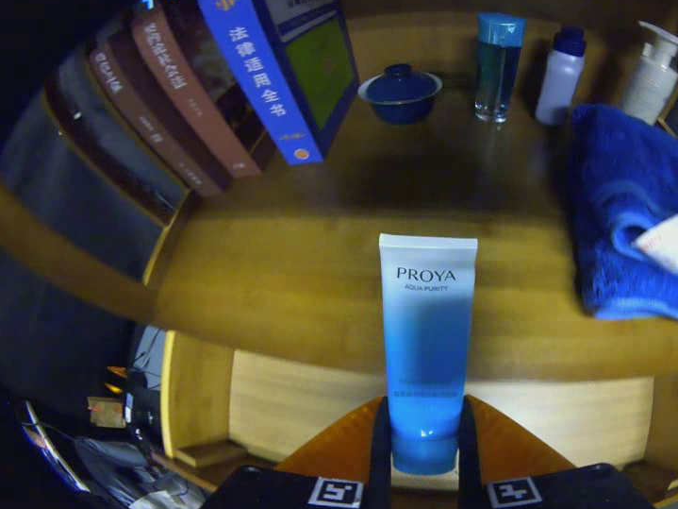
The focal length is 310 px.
Is the folded blue towel located at (x=657, y=212) more remote from the camera than the lidded blue bowl located at (x=400, y=93)?
Answer: No.
Estimate the camera's range to the point at (x=529, y=137). Give it in m.
Answer: Approximately 0.238 metres.
i need the depth for the wooden worktop located at (x=289, y=278)
Give it in m.
Answer: Approximately 0.233 metres.
how much deeper in the frame is the point at (x=232, y=190) than the point at (x=281, y=107)
Give it in m.
Answer: Approximately 0.085 metres.
